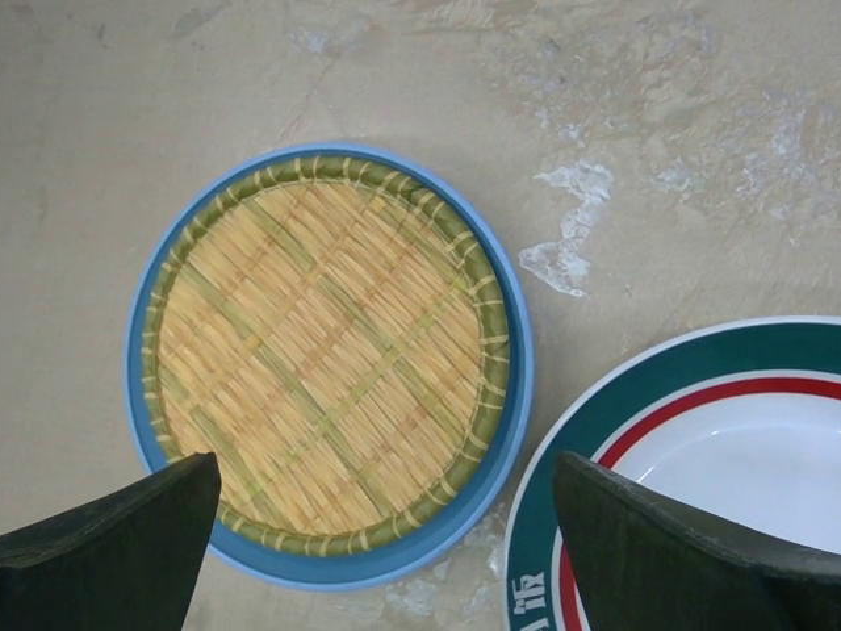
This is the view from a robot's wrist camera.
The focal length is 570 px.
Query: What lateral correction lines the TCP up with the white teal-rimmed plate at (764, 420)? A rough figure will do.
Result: 14 centimeters to the right
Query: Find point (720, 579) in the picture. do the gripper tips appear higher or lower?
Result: higher
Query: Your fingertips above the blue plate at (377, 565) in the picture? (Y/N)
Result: Y
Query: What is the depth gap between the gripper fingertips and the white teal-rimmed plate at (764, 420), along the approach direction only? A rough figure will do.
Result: 4 centimeters
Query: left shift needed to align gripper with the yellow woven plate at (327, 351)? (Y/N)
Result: Y
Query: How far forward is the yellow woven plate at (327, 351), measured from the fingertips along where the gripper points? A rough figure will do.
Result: 11 centimeters
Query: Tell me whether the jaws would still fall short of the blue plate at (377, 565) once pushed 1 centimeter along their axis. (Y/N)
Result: Y
